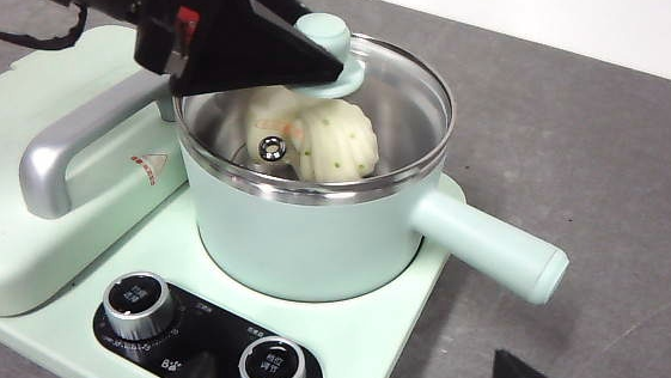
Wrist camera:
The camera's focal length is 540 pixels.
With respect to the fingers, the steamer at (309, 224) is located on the left.
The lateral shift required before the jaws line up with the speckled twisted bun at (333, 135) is 1.2 cm to the left.
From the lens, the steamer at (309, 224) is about 27.3 cm away.
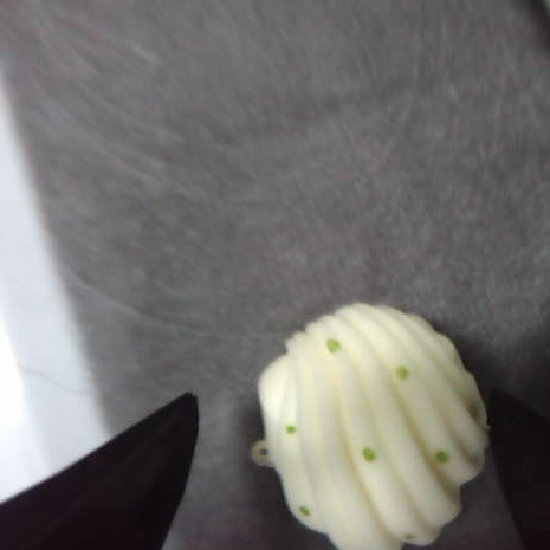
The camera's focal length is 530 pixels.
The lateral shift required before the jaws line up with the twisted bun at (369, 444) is 0.4 cm to the right.
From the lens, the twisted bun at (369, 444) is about 10.8 cm away.
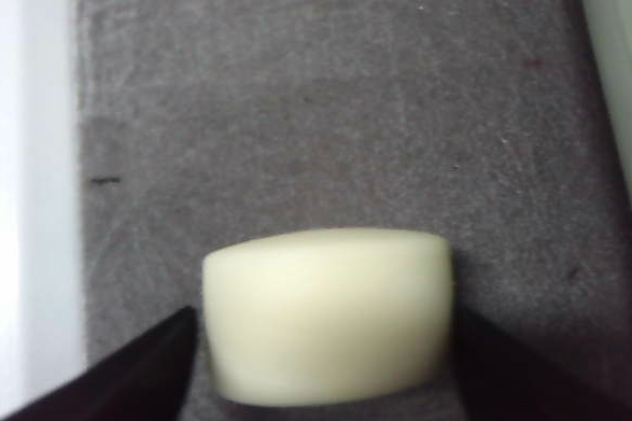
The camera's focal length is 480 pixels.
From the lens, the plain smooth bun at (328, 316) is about 9.9 cm away.
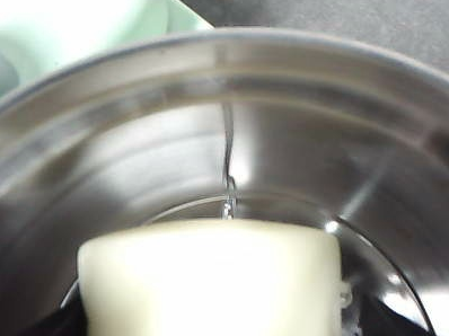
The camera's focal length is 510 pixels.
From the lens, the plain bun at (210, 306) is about 9.5 cm away.
